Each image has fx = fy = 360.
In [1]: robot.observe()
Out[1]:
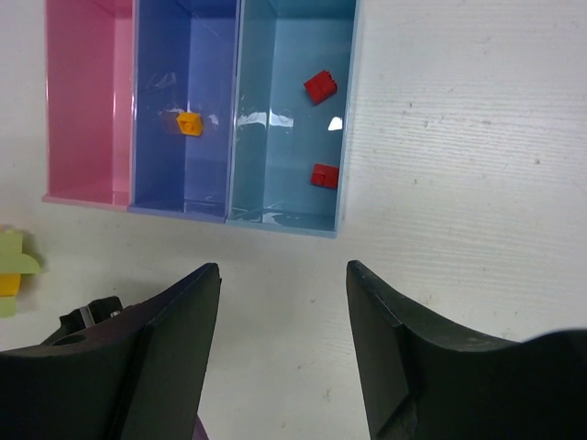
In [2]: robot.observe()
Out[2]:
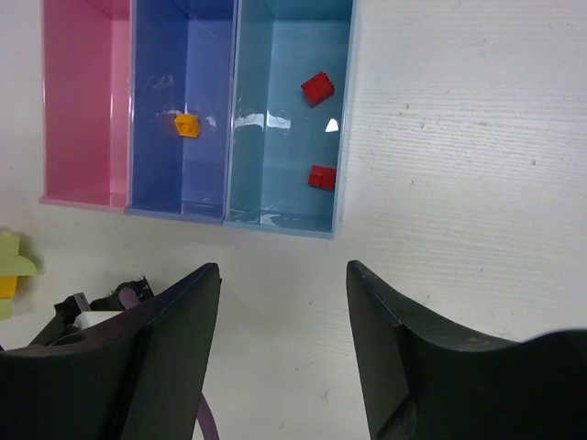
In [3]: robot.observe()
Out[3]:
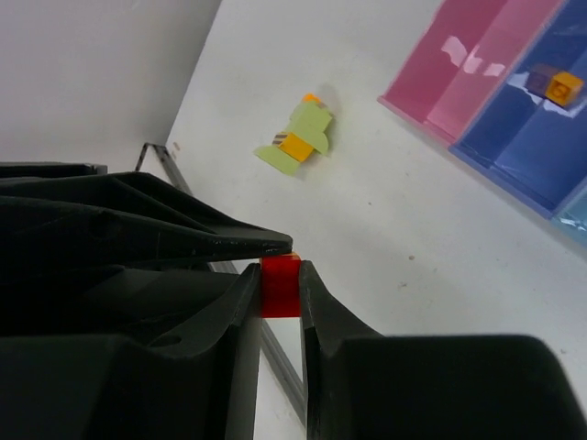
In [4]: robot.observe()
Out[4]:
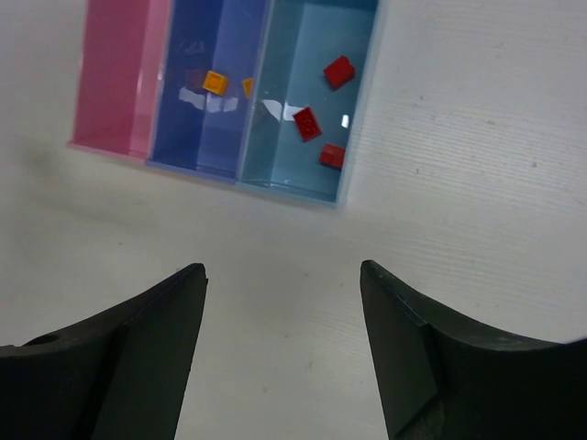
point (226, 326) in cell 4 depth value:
35.2 cm
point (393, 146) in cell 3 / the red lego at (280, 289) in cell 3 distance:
26.0 cm
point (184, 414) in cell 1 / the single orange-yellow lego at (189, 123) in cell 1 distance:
24.8 cm
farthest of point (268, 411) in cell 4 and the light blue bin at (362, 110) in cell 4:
Point (268, 411) in cell 4
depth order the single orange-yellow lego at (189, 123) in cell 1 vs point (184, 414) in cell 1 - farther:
The single orange-yellow lego at (189, 123) in cell 1
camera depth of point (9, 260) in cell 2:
33.7 cm
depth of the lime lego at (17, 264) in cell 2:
34.1 cm
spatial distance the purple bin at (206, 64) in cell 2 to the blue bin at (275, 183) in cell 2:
11.7 cm
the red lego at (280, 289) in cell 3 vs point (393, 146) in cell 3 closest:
The red lego at (280, 289) in cell 3
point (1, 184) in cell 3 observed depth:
10.9 cm
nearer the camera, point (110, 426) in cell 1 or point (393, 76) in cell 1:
Point (110, 426) in cell 1
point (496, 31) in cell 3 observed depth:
28.9 cm
